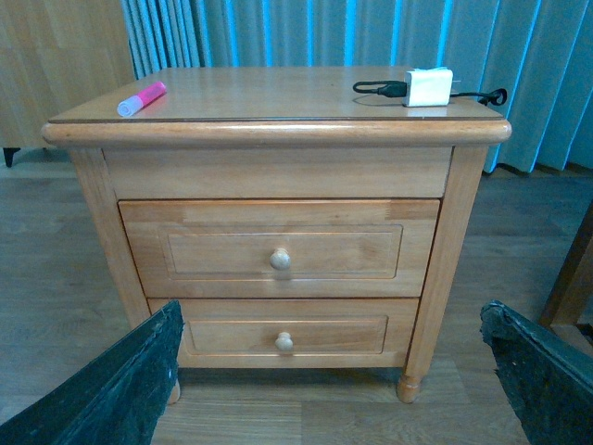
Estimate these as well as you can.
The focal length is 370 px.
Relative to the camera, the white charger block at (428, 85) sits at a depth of 40.9 cm.
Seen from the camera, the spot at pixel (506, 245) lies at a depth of 112.7 cm.
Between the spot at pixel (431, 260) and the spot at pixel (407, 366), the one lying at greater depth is the spot at pixel (407, 366).
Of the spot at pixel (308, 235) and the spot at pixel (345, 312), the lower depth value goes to the spot at pixel (308, 235).
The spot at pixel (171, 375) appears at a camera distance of 9.4 cm.
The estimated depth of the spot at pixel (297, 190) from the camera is 42.4 cm.
